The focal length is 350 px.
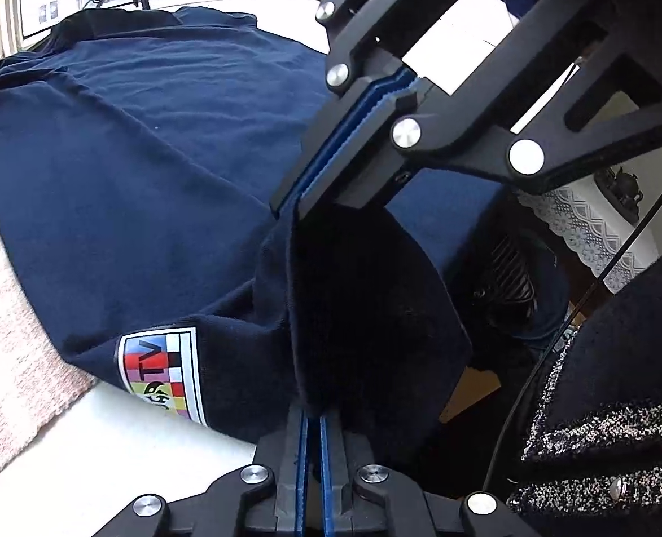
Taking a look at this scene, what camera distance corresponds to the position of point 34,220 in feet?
0.54

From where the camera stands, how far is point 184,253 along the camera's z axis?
175 mm

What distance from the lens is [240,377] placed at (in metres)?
0.13

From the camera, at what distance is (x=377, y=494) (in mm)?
65

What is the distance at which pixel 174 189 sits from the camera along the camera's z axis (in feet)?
0.65

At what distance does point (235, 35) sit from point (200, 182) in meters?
0.34

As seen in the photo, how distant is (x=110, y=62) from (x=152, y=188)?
28.0cm

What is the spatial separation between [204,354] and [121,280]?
2.98 inches

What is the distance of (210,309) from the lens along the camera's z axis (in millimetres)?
157

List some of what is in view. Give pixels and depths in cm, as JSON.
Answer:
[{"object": "shirt", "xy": [140, 197], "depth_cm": 19.1}]

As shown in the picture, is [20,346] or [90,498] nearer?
[90,498]

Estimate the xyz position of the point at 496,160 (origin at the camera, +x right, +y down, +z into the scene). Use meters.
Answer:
(0.041, -0.028, 0.077)

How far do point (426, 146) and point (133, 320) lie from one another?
0.485ft

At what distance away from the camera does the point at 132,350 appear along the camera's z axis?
121 millimetres

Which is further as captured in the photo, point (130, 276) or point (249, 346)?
point (130, 276)

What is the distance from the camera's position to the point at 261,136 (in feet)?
0.84

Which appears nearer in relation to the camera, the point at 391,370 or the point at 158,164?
the point at 391,370

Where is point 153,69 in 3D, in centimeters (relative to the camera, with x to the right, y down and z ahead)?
(-18.8, -22.7, 30.1)
